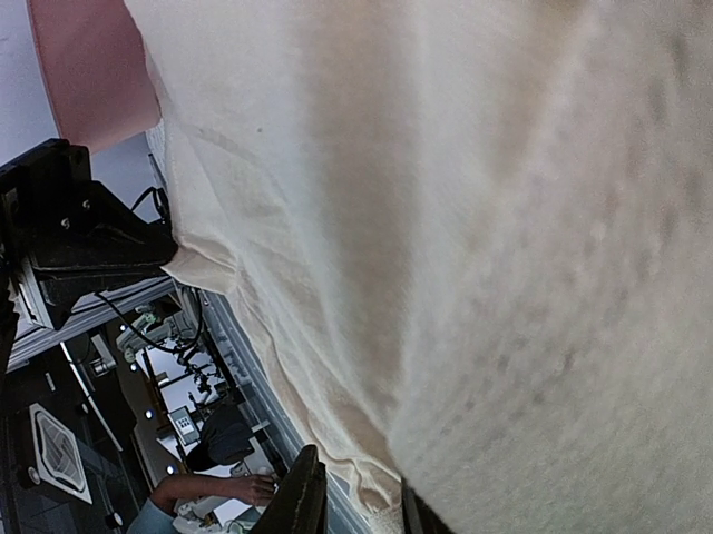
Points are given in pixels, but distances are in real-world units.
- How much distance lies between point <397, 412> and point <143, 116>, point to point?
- 284 mm.
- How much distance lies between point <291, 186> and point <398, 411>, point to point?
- 63 mm.
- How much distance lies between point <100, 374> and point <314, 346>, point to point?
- 1033 mm.
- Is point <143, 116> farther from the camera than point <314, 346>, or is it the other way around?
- Point <143, 116>.
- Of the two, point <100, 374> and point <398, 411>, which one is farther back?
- Point <100, 374>.
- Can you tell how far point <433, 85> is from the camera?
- 45 mm.
